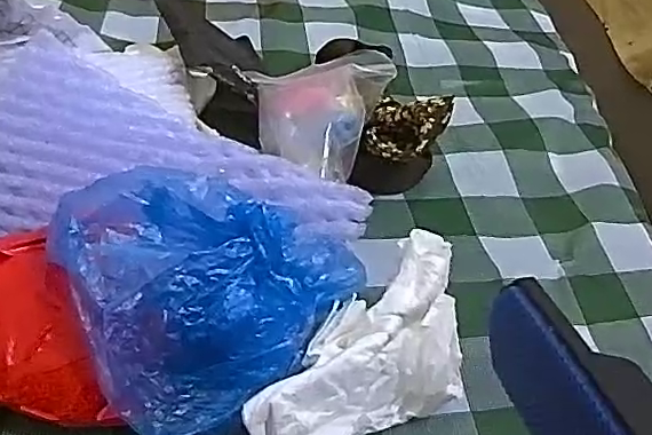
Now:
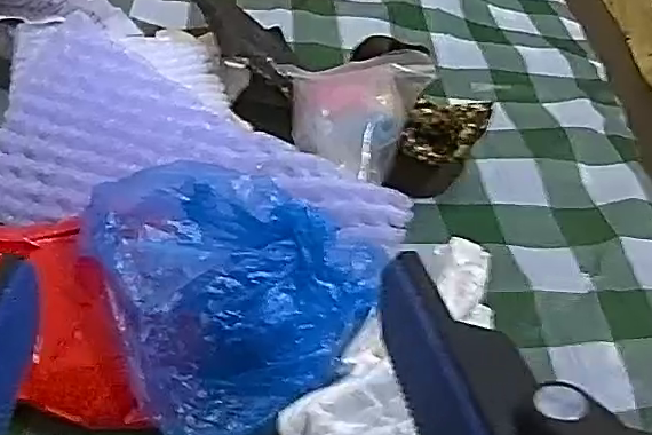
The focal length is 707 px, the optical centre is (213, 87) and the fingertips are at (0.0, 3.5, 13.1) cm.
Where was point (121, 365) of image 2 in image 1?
[90, 364]
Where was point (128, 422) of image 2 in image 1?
[100, 419]
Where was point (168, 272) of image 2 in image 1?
[131, 273]
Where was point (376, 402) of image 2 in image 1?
[340, 391]
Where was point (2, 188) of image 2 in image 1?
out of view
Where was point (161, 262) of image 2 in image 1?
[123, 264]
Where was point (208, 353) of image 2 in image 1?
[173, 349]
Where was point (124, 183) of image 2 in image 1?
[87, 191]
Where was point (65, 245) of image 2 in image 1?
[37, 252]
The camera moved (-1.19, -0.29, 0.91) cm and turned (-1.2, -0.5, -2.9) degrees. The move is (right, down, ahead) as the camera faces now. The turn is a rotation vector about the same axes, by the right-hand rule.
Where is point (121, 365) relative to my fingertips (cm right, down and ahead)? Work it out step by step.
In image 1: (90, 364)
Lens distortion: too large to triangulate
Depth ≈ 17.8 cm
Right of the camera ≈ -2.5 cm
Down from the camera ≈ 7.4 cm
Offset = (right, down, depth) - fingertips = (-2.5, 7.4, 17.8) - (0.0, 3.5, 13.1) = (-2.5, 3.9, 4.7) cm
Would closing now pinch that exact spot? no
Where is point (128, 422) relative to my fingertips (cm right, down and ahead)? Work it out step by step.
In image 1: (100, 419)
Lens distortion: too large to triangulate
Depth ≈ 17.7 cm
Right of the camera ≈ -2.3 cm
Down from the camera ≈ 9.2 cm
Offset = (right, down, depth) - fingertips = (-2.3, 9.2, 17.7) - (0.0, 3.5, 13.1) = (-2.3, 5.7, 4.6) cm
Would closing now pinch that exact spot? no
